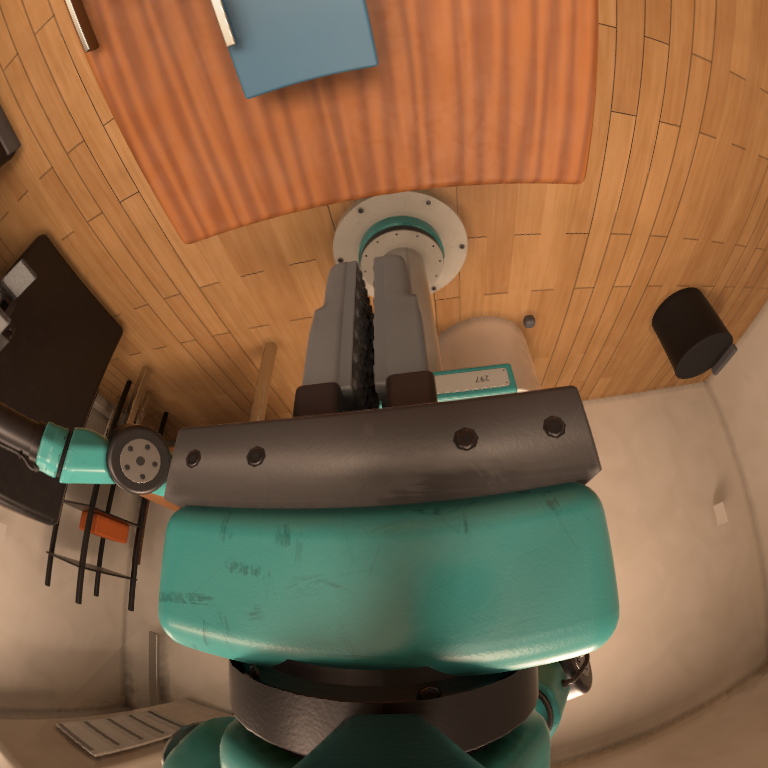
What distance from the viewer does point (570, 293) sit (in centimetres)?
153.1

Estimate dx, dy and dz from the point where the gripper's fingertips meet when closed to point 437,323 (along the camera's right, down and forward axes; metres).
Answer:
(0.275, -0.275, 1.598)

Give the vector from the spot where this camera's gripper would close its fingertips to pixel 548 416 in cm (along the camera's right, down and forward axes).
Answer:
(3.5, 3.9, -6.5)

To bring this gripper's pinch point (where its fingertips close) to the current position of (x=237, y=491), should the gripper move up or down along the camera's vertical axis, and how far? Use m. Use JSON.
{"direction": "down", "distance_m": 0.055}

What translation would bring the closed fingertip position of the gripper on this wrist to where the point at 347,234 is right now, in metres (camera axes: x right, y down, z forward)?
(-0.136, -0.537, 1.102)

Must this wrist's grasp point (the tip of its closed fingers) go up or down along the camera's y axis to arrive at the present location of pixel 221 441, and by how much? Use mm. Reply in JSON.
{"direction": "down", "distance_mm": 46}

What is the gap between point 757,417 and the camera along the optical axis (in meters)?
1.58

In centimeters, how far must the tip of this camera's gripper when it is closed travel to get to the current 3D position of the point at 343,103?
32.8

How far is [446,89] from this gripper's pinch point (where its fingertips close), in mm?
337

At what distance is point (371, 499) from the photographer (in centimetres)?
6.0

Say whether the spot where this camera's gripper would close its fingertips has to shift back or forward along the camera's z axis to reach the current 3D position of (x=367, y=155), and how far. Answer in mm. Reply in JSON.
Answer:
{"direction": "forward", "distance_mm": 225}

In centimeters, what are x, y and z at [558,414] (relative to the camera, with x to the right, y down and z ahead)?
(3.4, 0.6, 6.2)

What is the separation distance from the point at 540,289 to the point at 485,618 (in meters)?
1.72

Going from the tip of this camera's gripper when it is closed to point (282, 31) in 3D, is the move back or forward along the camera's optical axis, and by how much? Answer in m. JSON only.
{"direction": "forward", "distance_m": 0.058}

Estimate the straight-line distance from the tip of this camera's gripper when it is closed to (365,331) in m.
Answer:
0.03

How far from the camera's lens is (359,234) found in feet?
4.04

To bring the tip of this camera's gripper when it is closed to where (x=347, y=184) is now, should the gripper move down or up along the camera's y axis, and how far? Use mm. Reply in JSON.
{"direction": "up", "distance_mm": 219}

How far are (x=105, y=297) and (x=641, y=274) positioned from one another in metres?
2.84

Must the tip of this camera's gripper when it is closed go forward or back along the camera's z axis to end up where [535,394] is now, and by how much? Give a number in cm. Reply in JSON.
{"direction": "back", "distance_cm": 6.2}

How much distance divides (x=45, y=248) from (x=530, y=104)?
193.8cm
